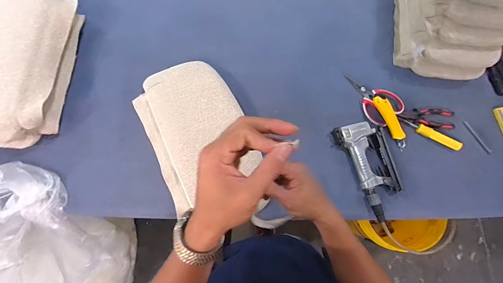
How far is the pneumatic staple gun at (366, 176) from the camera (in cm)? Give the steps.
Endpoints: (333, 129), (386, 220)
Real size ≈ 27.3 cm
Apparent size = √((386 − 333)² + (220 − 129)²) = 105 px
Focal length ≈ 270 px
Distance from the camera = focal length × real size / apparent size = 270 × 27.3 / 105 = 70.2 cm
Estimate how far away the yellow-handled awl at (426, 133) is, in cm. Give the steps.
Endpoints: (398, 118), (462, 148)
Real size ≈ 18.7 cm
Apparent size = √((462 − 398)² + (148 − 118)²) = 71 px
Distance from the camera = focal length × real size / apparent size = 270 × 18.7 / 71 = 71.1 cm
